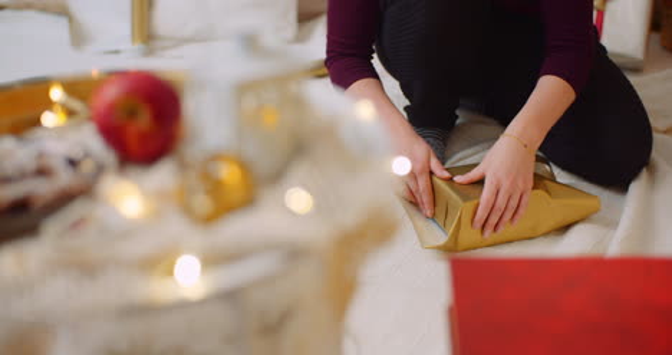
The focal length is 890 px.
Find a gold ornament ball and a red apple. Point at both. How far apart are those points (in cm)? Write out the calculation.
Gold ornament ball: pixel (217, 188), depth ≈ 76.3 cm
Red apple: pixel (137, 115), depth ≈ 77.4 cm
Gap in the image plane ≈ 9.5 cm
Depth gap = 77.4 - 76.3 = 1.1 cm
Straight-line distance = √(gap in the image plane² + depth gap²) = √(9.5² + 1.1²) = 9.6 cm
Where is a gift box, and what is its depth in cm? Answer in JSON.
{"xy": [530, 226], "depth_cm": 123.9}
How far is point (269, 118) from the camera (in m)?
0.802
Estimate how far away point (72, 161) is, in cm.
79.2
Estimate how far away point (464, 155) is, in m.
1.481
